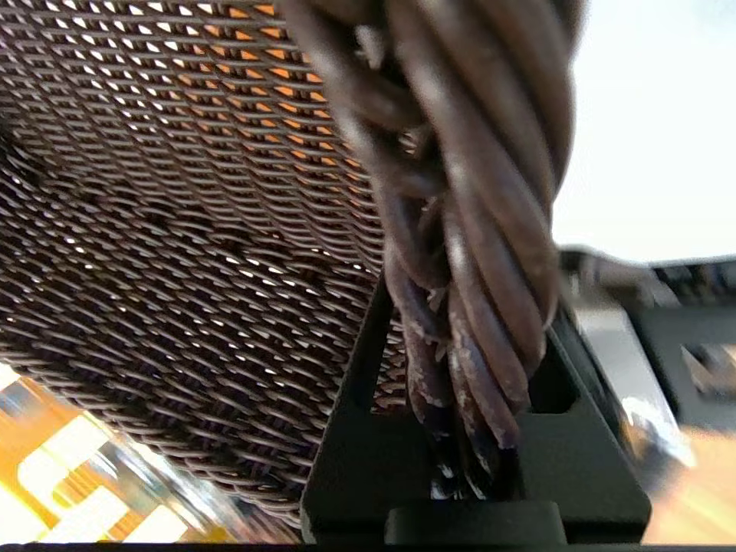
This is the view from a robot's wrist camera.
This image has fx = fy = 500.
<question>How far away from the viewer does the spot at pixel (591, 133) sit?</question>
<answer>About 0.357 meters.</answer>
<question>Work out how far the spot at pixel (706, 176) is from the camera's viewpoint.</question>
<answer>About 0.322 meters.</answer>
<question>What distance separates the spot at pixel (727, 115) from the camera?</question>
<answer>About 0.294 meters.</answer>
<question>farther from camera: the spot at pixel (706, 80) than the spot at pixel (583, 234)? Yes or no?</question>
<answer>No.</answer>
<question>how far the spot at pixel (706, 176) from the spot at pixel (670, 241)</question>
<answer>About 0.057 meters.</answer>
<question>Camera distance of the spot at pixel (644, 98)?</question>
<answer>About 0.319 meters.</answer>
